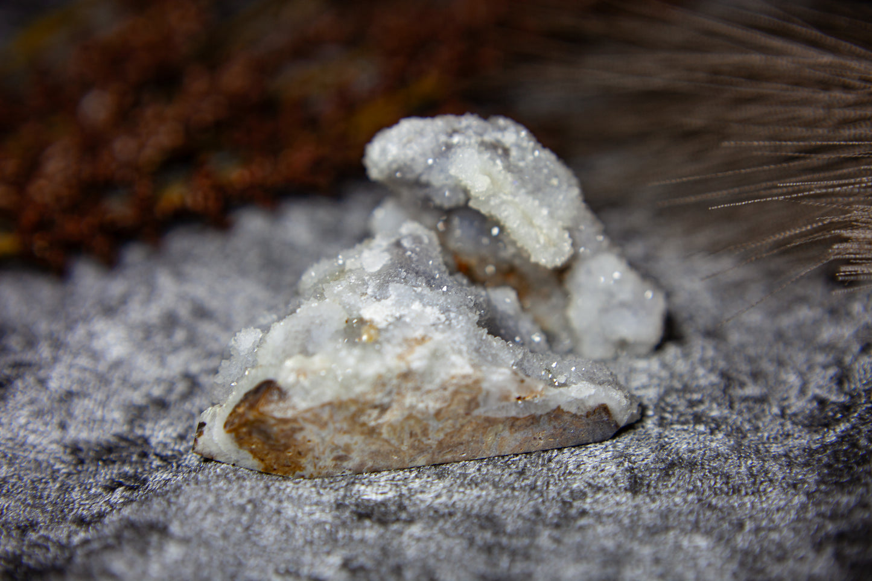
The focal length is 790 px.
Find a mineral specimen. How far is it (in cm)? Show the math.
Pixel: (442, 321)
Endpoints: (212, 457), (599, 227)
Span in the image = √((599 - 212)² + (457 - 227)²) = 450 px
Physical span ≈ 5.6 cm
Depth = focal length · physical span / span in the image = 790 · 5.6 / 450 = 9.8 cm
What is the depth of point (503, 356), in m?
0.096
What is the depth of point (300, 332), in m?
0.094
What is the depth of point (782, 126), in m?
0.128
